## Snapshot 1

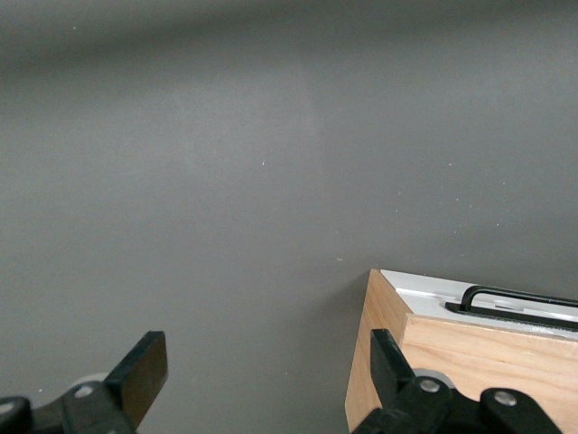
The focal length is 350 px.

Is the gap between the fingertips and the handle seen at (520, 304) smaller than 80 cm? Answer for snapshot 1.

Yes.

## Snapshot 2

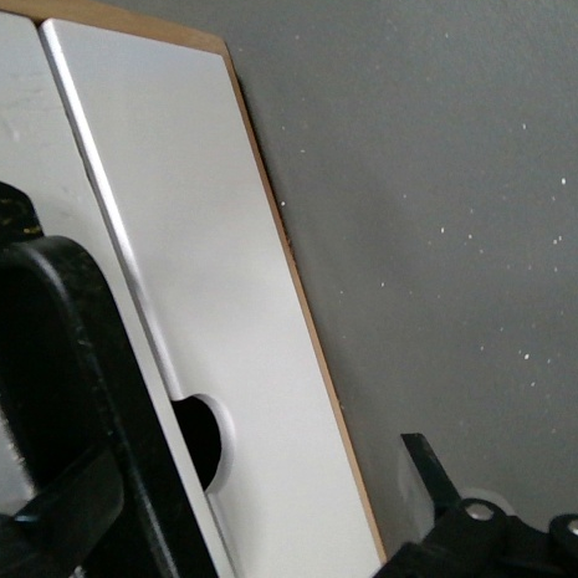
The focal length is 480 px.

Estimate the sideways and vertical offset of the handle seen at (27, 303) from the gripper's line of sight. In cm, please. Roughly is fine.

That's 6 cm to the left and 6 cm up.

